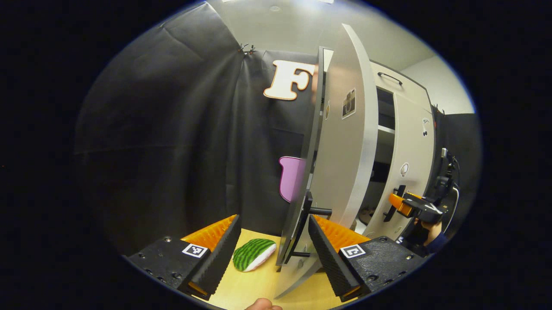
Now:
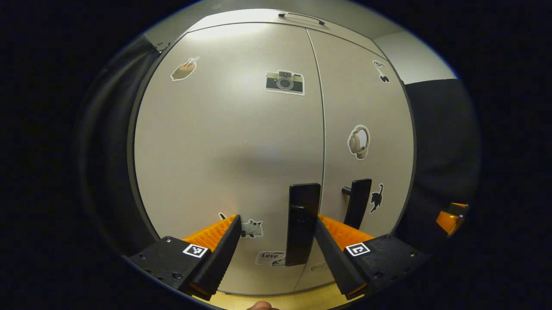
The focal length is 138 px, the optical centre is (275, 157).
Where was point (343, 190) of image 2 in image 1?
[394, 189]
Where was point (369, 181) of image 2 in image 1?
[405, 185]
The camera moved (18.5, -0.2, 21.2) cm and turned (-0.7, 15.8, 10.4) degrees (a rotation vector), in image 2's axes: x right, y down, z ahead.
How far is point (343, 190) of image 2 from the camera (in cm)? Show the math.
Same point in image 1: (394, 189)
Lens distortion: too large to triangulate
Depth by eye ≈ 15.2 cm
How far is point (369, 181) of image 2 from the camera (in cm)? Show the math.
Same point in image 1: (405, 185)
Lens distortion: too large to triangulate
Depth by eye ≈ 12.2 cm
